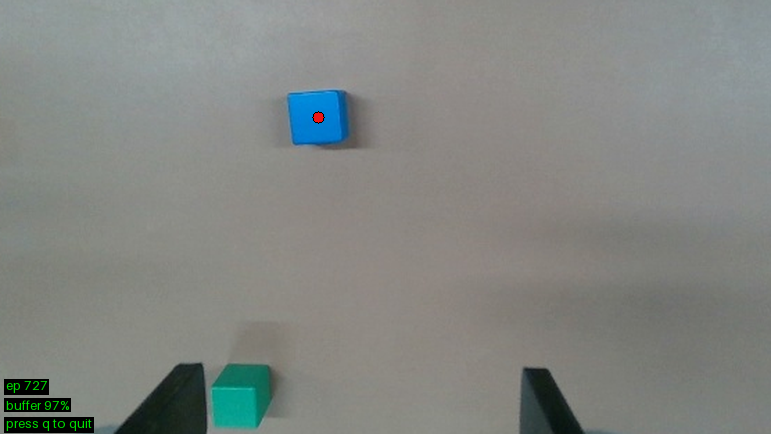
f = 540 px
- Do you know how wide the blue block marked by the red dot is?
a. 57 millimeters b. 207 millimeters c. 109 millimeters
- a.
